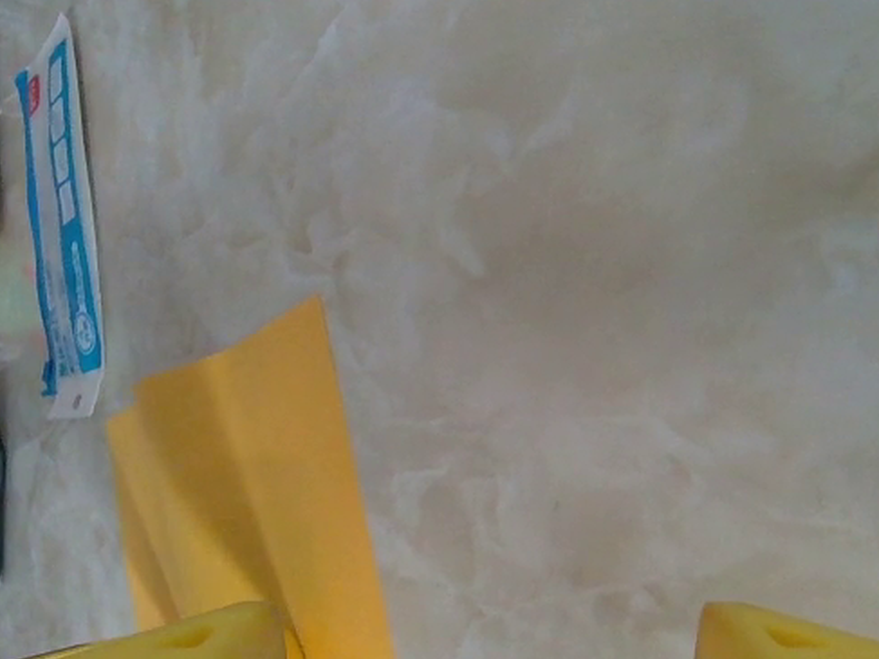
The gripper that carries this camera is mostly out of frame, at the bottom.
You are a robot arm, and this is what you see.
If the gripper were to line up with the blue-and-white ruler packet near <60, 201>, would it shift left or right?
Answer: left
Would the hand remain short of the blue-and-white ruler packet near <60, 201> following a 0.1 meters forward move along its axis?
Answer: Yes.
